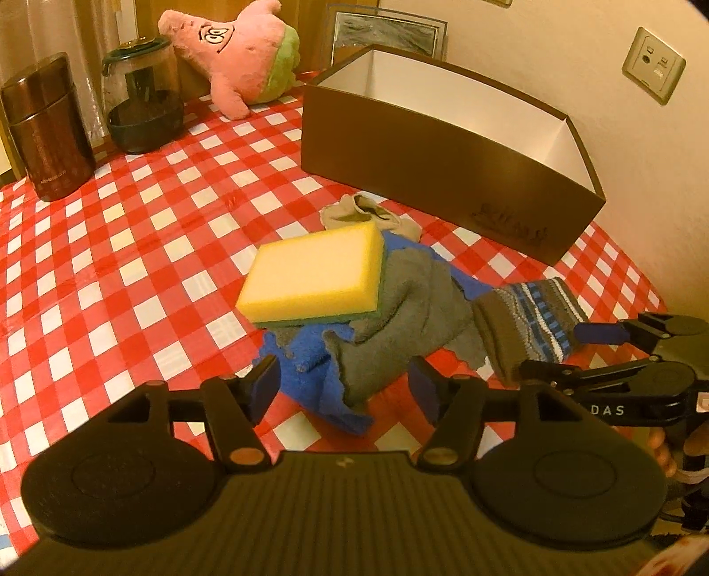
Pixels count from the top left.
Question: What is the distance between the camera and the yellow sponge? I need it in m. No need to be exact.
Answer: About 0.23 m.

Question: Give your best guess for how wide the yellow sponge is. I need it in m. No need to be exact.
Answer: About 0.07 m.

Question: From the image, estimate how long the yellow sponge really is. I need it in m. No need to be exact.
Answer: About 0.11 m.

